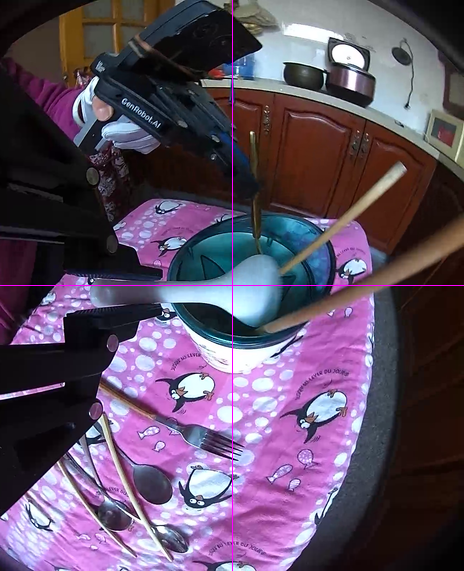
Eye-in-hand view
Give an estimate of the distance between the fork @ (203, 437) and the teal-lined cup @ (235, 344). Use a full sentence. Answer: The distance from the fork @ (203, 437) to the teal-lined cup @ (235, 344) is 0.128 m.
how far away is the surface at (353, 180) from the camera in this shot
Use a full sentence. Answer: In this image, the depth of the surface at (353, 180) is roughly 0.803 m.
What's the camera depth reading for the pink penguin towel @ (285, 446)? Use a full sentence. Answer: The pink penguin towel @ (285, 446) appears at a camera distance of 0.153 m.
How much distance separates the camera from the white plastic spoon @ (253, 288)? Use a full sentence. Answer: The depth of the white plastic spoon @ (253, 288) is 0.148 m.
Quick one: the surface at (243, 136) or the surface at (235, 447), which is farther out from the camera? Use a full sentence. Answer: Of the surface at (235, 447) and the surface at (243, 136), the more distant from the viewpoint is the surface at (243, 136).
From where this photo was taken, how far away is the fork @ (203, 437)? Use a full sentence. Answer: From where the picture was taken, the fork @ (203, 437) is about 0.185 m away.
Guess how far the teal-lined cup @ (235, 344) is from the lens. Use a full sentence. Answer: Seen from the camera, the teal-lined cup @ (235, 344) lies at a depth of 0.134 m.
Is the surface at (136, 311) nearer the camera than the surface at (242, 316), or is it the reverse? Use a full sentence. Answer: Comparing the surface at (136, 311) and the surface at (242, 316), the smaller distance from the camera belongs to the surface at (136, 311).
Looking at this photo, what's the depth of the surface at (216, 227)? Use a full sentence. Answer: Relative to the camera, the surface at (216, 227) sits at a depth of 0.197 m.
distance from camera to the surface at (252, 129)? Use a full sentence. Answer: The camera depth at the surface at (252, 129) is 0.836 m.
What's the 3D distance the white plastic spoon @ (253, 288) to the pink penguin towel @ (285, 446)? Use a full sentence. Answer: A string stretched from the white plastic spoon @ (253, 288) to the pink penguin towel @ (285, 446) would measure 0.148 m.
